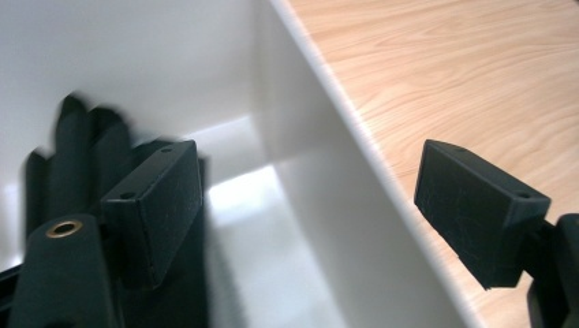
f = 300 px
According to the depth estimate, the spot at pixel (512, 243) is 7.2 centimetres from the camera.
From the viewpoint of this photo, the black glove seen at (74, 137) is 21.8 centimetres away.
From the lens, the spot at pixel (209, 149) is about 26.5 centimetres away.
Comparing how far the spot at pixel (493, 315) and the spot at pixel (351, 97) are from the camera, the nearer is the spot at pixel (493, 315).
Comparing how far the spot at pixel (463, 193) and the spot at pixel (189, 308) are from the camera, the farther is the spot at pixel (189, 308).
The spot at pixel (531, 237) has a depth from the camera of 6.9 centimetres.
